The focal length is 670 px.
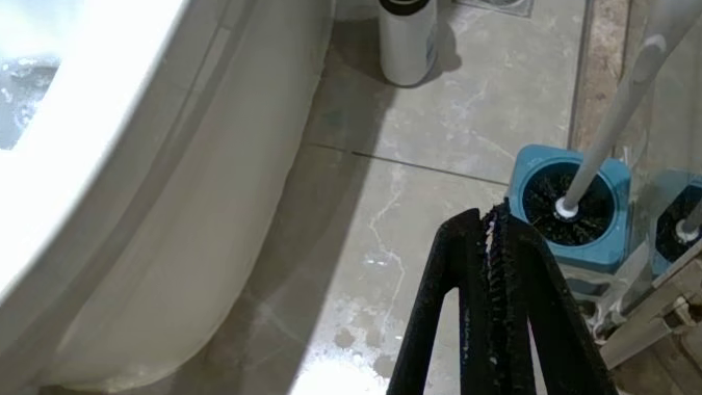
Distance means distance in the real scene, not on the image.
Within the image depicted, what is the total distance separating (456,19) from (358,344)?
0.43 meters

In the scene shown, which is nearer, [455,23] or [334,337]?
[334,337]

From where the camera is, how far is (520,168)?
57.4 cm

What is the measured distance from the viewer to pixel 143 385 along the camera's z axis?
68.9cm

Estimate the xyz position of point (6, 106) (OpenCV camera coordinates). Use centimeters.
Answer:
(-28.0, -7.2, 58.9)

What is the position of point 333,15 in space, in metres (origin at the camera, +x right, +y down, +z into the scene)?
(-0.021, -0.223, 0.864)

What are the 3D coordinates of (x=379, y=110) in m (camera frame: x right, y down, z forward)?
(0.033, -0.100, 0.805)

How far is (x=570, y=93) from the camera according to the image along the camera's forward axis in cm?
80.6

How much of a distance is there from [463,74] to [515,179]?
28.3 cm

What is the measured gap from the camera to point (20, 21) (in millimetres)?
565

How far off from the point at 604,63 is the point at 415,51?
0.22 m

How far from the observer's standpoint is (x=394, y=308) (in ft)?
2.31

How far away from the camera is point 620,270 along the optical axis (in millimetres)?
529

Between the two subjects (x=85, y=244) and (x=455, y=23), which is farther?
(x=455, y=23)

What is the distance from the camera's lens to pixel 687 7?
33.4 centimetres

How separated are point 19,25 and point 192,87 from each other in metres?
0.24

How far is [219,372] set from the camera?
0.69m

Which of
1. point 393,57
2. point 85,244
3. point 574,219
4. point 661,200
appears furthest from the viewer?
point 393,57

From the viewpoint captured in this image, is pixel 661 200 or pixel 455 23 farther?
pixel 455 23

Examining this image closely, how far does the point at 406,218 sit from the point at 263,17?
262 millimetres

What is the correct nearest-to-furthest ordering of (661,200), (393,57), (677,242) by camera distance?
(677,242) → (661,200) → (393,57)

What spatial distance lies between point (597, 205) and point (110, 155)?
387mm

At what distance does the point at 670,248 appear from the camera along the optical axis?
42.7cm
